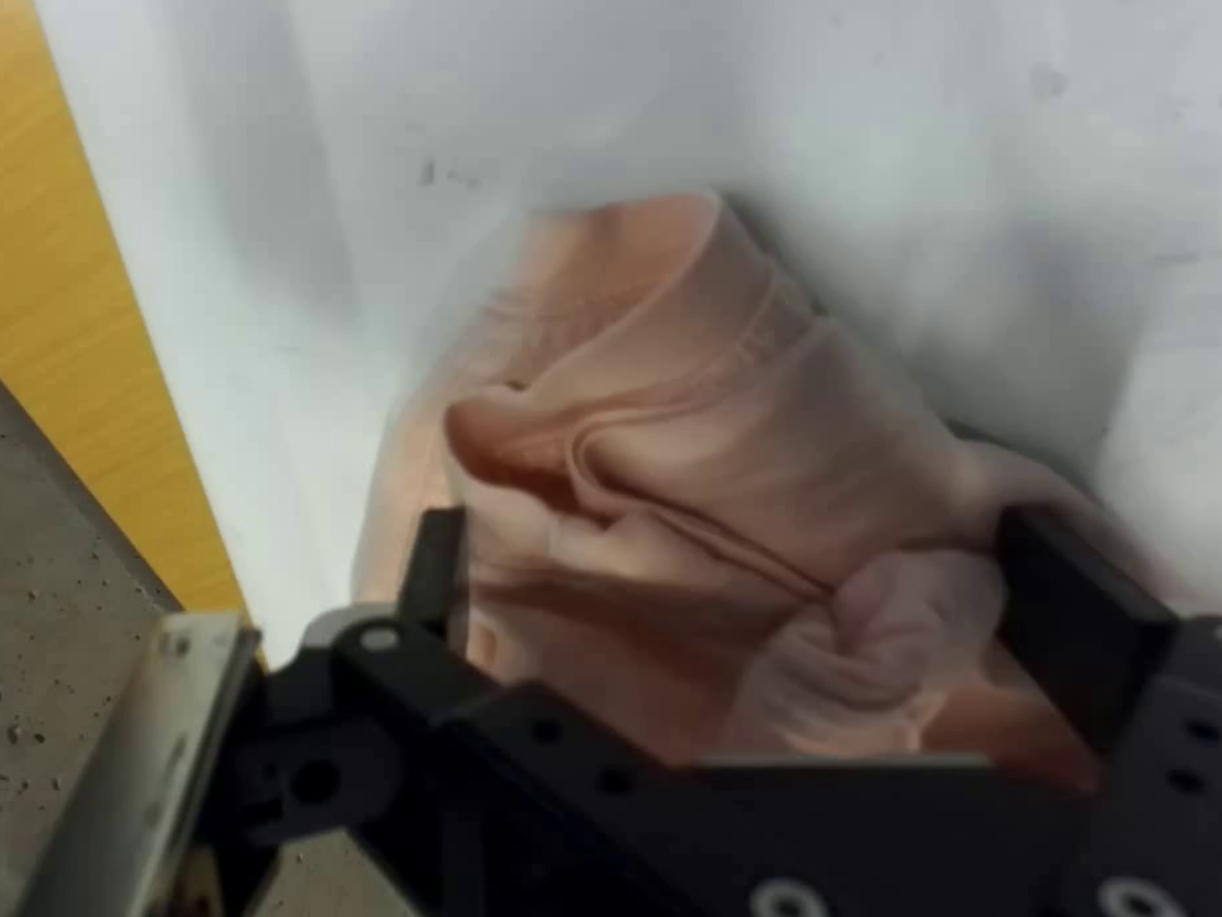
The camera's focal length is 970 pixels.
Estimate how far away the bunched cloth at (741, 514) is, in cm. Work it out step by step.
True size ≈ 10.3 cm
Edges: (451, 349), (1006, 666)
Apparent size = √((1006 - 451)² + (666 - 349)²) = 639 px
Distance from the camera = focal length · true size / apparent size = 970 · 10.3 / 639 = 15.6 cm
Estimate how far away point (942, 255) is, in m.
0.15
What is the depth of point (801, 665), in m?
0.15
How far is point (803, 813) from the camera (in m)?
0.09
